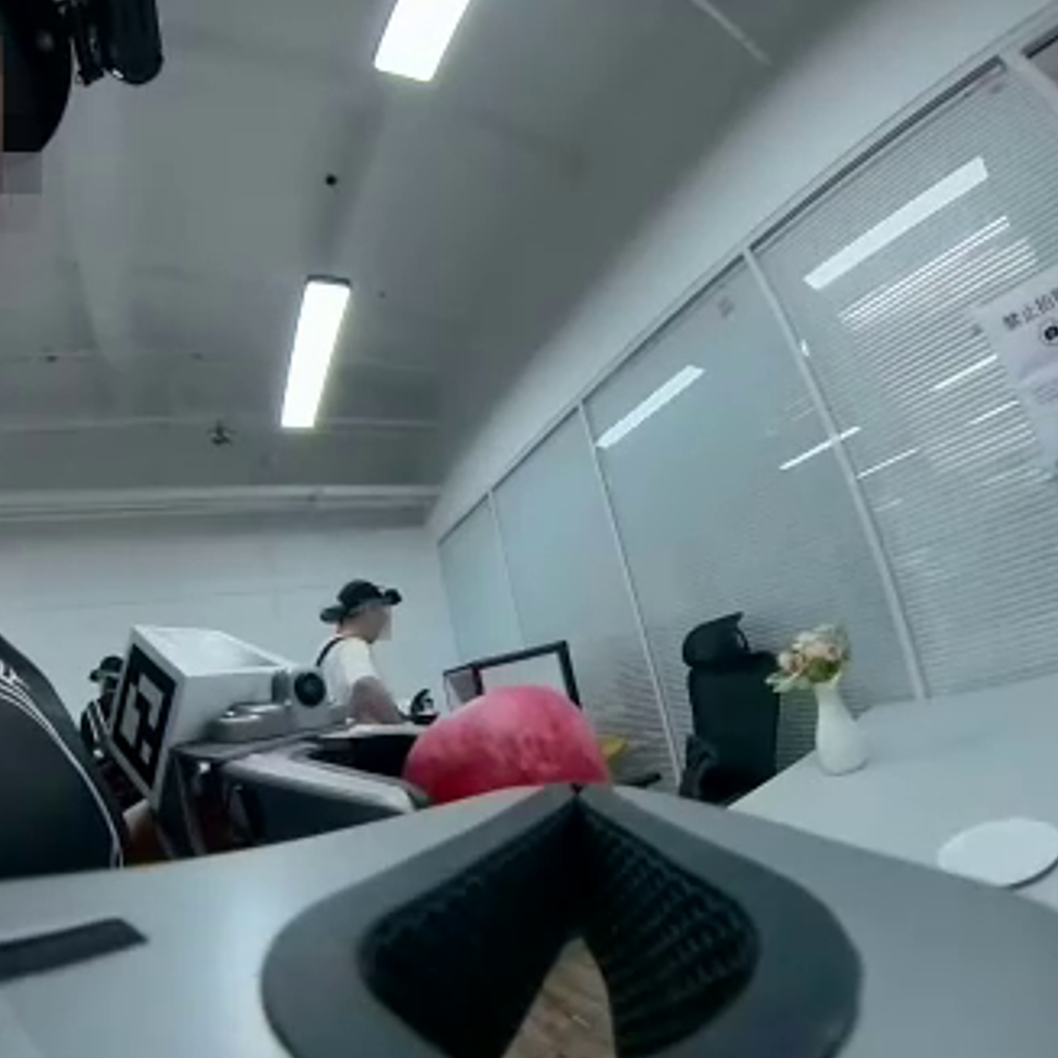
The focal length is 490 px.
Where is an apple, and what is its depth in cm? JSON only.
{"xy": [503, 745], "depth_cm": 15.6}
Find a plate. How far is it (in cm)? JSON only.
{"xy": [998, 849], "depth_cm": 44.8}
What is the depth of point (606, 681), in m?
2.523
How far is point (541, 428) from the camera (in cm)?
282.1
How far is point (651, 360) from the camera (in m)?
2.110
